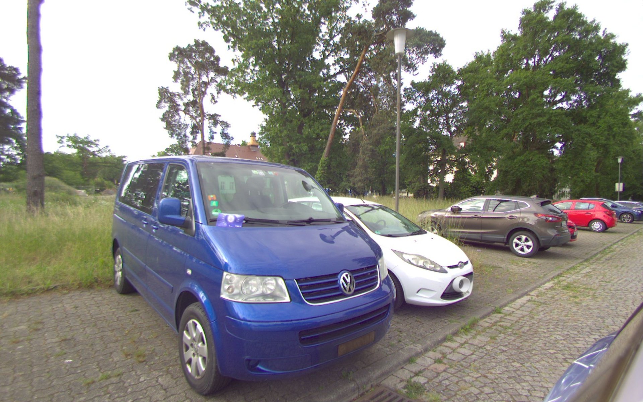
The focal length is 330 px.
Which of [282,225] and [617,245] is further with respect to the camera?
[617,245]

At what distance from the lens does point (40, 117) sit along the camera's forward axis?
1178 centimetres

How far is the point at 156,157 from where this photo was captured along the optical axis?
4067 millimetres

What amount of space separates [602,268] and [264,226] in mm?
8412

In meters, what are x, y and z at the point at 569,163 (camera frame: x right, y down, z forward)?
(30.72, -3.99, 40.55)

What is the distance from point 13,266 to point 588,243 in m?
15.4

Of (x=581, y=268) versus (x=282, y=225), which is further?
(x=581, y=268)

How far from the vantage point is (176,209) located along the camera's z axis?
9.30 ft

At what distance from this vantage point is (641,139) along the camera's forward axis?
248 ft

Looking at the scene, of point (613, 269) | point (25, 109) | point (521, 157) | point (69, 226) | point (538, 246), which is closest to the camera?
point (69, 226)

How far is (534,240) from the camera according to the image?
8689 mm

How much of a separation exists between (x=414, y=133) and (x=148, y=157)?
1469 inches

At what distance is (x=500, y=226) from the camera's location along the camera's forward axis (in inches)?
366

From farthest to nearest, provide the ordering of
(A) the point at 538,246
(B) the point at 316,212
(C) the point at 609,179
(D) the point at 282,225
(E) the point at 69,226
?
1. (C) the point at 609,179
2. (A) the point at 538,246
3. (E) the point at 69,226
4. (B) the point at 316,212
5. (D) the point at 282,225

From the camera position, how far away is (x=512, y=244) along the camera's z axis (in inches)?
355

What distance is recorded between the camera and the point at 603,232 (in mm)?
15025

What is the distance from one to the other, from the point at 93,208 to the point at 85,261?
1.60 metres

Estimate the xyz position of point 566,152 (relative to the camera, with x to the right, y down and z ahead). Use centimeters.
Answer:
(3034, -518, 4052)

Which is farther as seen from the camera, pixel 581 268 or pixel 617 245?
pixel 617 245

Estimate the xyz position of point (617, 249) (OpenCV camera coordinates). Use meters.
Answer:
(9.29, 1.57, 10.29)

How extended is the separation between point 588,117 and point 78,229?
5720cm

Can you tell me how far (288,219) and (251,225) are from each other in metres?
0.41

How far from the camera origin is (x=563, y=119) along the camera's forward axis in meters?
39.2
